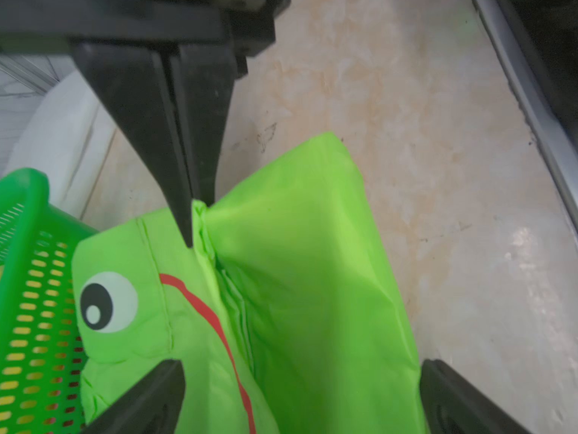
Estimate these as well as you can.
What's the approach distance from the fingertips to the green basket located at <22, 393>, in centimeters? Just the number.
3.8
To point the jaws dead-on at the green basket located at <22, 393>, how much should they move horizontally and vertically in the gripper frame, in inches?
left 7.0; down 3.2
